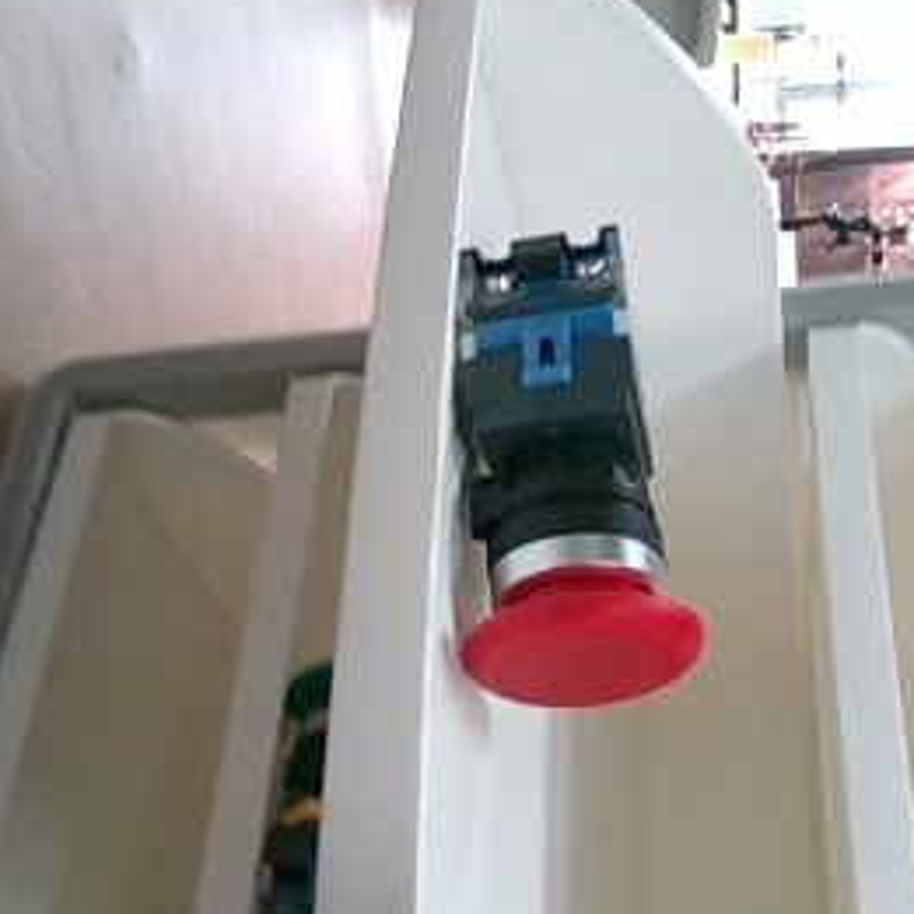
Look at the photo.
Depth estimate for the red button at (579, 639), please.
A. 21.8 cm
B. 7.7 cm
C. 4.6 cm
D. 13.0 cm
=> A.
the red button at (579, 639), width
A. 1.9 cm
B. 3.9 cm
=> B.
